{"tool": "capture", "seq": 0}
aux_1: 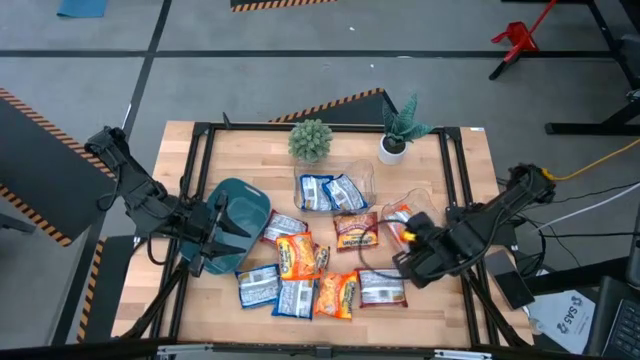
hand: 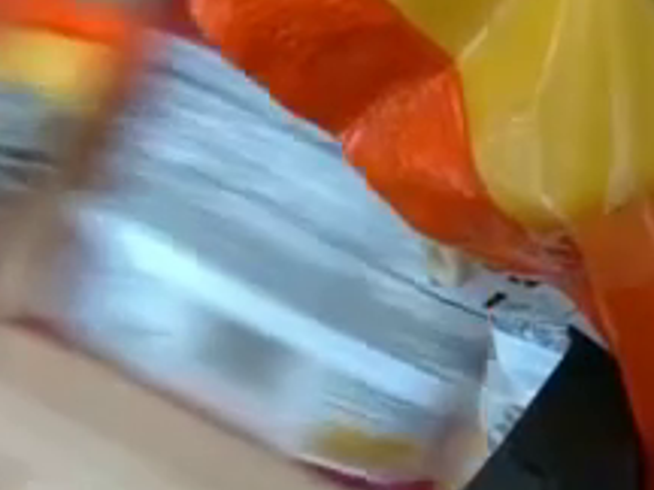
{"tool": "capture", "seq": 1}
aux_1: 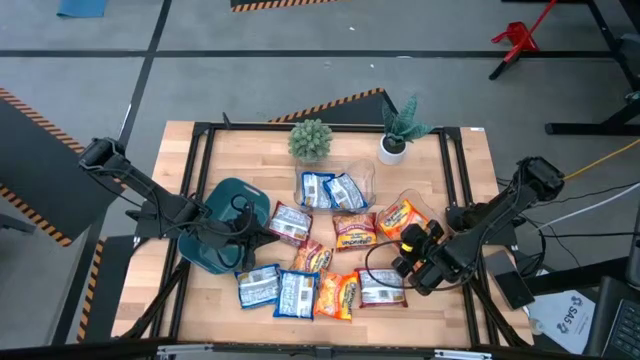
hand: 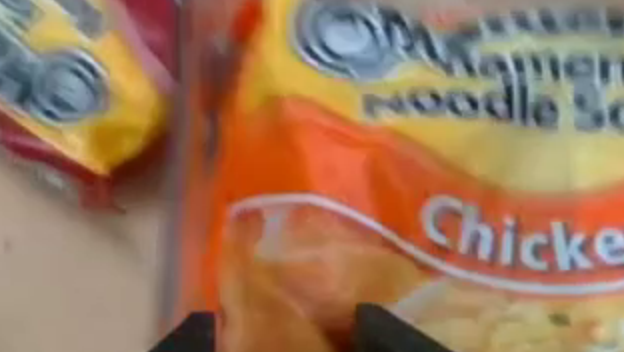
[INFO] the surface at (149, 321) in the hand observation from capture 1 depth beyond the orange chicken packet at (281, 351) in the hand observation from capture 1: 6.9 centimeters
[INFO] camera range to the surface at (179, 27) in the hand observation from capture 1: 17.4 centimeters
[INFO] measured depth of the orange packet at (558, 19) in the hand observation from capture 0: 6.9 centimeters
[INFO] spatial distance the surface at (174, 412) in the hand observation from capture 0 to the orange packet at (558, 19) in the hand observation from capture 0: 28.7 centimeters
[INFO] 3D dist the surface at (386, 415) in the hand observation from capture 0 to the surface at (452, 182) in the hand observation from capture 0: 21.9 centimeters
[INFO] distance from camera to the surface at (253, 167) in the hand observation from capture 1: 11.9 centimeters
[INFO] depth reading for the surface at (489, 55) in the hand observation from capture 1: 13.0 centimeters
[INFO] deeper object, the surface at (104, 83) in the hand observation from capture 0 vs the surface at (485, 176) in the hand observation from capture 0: the surface at (104, 83) in the hand observation from capture 0
